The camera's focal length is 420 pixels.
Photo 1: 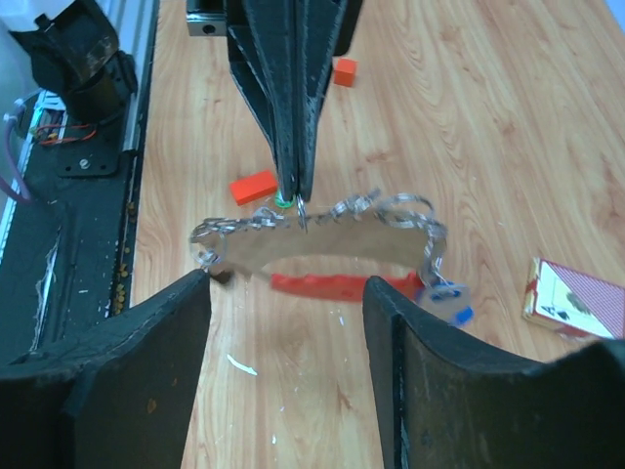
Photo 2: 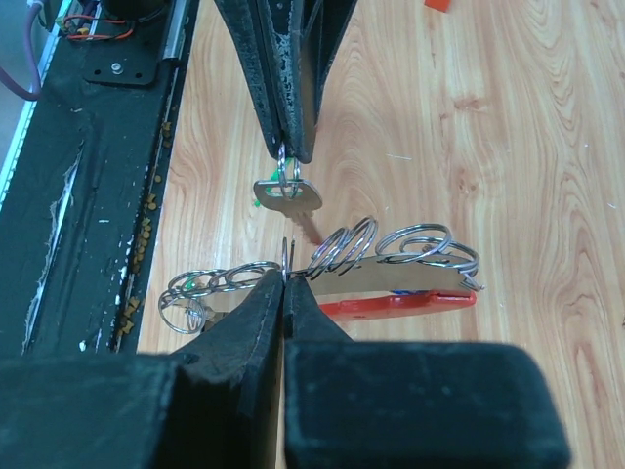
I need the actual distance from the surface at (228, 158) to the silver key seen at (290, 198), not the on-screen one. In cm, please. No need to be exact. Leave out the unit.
25
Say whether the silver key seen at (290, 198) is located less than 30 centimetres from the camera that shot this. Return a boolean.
True
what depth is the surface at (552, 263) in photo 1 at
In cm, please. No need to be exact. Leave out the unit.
44
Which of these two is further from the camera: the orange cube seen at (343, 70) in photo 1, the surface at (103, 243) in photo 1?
orange cube seen at (343, 70) in photo 1
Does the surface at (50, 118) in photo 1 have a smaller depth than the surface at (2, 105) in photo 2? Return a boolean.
False
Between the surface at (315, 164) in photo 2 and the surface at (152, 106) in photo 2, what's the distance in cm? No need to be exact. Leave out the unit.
17
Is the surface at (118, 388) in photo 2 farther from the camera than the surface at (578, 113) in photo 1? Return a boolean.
False
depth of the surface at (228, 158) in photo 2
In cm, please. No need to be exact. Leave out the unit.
38
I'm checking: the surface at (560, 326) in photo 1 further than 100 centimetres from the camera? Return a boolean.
False
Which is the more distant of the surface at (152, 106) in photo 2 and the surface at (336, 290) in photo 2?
surface at (152, 106) in photo 2
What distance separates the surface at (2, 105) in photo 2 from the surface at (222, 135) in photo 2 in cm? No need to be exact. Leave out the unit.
21
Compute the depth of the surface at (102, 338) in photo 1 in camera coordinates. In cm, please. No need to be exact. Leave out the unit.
9
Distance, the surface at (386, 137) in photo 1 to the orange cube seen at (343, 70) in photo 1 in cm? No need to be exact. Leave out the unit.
11
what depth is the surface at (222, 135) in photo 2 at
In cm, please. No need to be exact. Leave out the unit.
39
